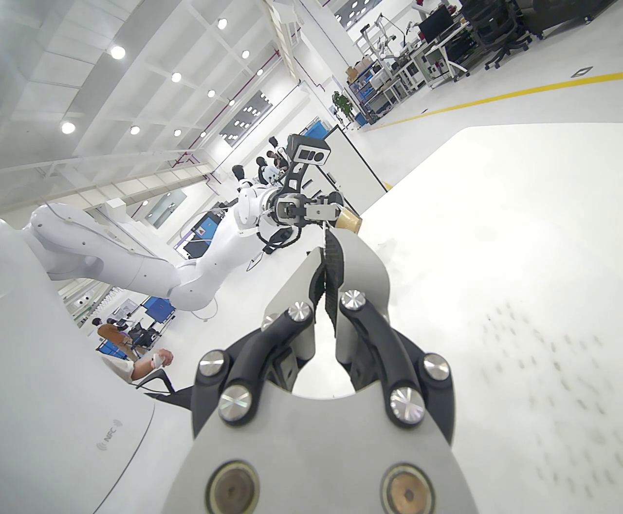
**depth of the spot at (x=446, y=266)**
The depth is 30.7 centimetres.

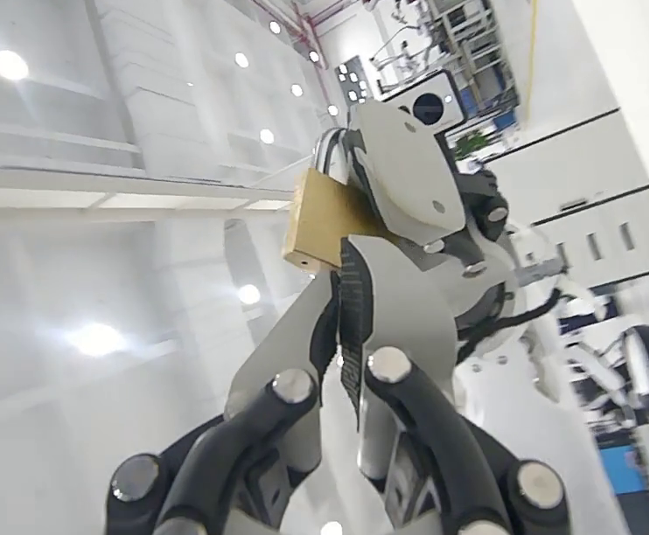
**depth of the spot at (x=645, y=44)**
The depth is 36.5 centimetres.

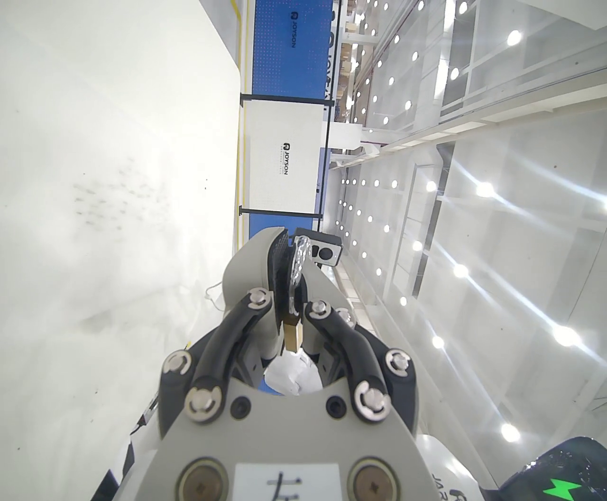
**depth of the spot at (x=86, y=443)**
The depth is 20.6 centimetres.

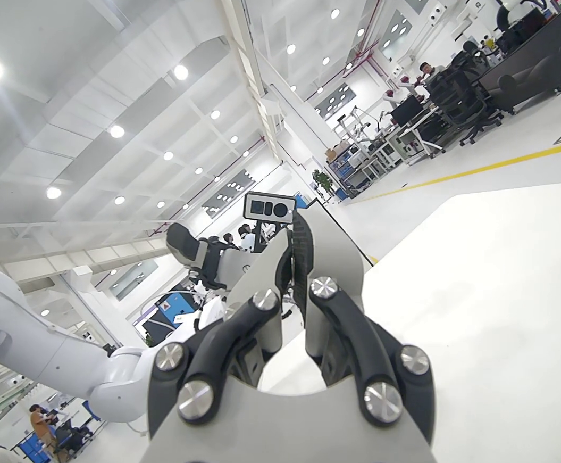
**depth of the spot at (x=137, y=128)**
The depth is 424.1 centimetres.

